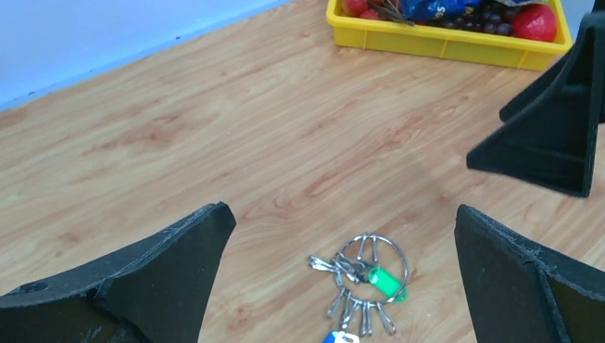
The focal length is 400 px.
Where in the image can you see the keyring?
[405,266]

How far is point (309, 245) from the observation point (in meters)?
0.47

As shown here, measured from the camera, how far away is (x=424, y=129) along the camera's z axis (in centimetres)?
55.7

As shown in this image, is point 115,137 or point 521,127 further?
point 115,137

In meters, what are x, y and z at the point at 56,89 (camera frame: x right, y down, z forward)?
(-0.368, -0.124, 0.637)

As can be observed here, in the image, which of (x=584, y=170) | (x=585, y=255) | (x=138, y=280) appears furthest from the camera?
(x=585, y=255)

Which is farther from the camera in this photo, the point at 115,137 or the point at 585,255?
the point at 115,137

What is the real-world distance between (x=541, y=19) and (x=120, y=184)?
646 millimetres

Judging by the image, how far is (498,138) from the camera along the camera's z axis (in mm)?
246

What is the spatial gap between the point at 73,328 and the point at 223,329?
0.39 metres

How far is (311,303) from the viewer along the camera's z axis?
1.445ft

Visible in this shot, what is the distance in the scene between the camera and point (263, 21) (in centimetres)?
68.7

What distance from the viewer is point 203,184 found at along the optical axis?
524mm

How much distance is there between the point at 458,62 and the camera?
24.63 inches

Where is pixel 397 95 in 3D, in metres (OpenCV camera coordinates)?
(0.143, -0.114, 0.591)

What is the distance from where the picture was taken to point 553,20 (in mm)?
578

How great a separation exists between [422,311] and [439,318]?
0.02 metres

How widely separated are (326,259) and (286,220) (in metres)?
0.07
